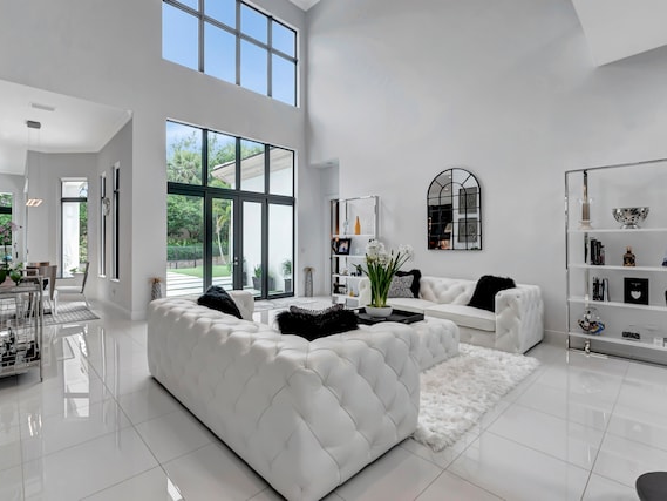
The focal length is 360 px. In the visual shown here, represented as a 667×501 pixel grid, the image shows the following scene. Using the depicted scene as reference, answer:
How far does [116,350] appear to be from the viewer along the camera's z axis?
13.2 ft

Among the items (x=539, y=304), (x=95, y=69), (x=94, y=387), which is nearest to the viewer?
(x=94, y=387)

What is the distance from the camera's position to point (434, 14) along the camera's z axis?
5.73 m

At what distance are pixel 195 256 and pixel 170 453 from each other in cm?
492

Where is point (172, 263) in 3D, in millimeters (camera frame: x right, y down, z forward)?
(-2795, 225, 6249)

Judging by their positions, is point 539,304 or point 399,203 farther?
point 399,203

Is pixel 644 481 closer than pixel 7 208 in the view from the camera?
Yes

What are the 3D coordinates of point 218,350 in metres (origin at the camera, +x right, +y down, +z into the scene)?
(-0.66, 0.57, 2.07)

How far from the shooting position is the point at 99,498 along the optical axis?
1.70 metres

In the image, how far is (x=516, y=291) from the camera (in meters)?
4.00

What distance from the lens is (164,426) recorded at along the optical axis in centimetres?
237

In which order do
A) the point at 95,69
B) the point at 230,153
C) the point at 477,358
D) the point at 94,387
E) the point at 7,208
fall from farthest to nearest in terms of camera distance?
the point at 7,208 → the point at 230,153 → the point at 95,69 → the point at 477,358 → the point at 94,387

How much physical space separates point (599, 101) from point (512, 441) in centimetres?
400

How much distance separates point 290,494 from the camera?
64.1 inches

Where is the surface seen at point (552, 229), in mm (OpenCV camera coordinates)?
(2734, -263, 4540)

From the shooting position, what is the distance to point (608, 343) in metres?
4.17

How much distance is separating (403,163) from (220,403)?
16.6ft

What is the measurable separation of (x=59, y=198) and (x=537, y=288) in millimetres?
9417

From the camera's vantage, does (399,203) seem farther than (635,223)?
Yes

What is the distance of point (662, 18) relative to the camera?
3232 millimetres

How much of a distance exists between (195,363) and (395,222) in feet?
14.9

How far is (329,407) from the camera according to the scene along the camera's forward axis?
5.39 feet

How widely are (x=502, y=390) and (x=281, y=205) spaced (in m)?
5.98
